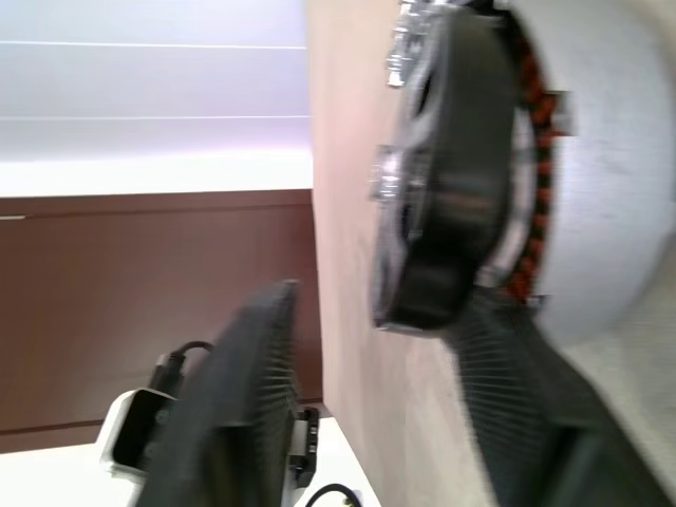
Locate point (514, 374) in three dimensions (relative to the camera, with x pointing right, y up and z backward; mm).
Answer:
(29, -19, -67)

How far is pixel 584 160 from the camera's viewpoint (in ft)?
0.254

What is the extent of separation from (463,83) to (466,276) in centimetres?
3.7

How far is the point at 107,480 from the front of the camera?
21.8cm

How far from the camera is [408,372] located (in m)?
0.243

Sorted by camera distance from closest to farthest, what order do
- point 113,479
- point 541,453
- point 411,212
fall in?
point 541,453, point 411,212, point 113,479

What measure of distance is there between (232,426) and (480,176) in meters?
0.060

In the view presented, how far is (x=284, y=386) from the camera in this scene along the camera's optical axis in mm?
75

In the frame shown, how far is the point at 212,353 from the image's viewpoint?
72mm

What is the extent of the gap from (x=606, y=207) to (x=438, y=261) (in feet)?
0.108

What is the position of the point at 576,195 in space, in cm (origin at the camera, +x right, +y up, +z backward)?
(4.5, 1.1, -7.8)

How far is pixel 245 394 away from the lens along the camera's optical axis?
0.208ft

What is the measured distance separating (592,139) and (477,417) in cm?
5.6

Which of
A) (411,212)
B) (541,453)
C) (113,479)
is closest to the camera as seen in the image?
(541,453)

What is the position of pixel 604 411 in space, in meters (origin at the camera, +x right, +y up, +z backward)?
(0.041, -0.023, -0.062)

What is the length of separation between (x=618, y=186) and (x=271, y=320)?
0.229 feet

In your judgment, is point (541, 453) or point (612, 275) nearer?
point (541, 453)

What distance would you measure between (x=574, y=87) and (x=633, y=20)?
0.024 m

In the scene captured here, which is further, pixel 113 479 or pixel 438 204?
pixel 113 479

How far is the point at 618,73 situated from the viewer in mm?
80

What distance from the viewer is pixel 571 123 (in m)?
0.077

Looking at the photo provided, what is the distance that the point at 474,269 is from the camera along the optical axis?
82 mm

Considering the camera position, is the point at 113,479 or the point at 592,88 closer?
the point at 592,88
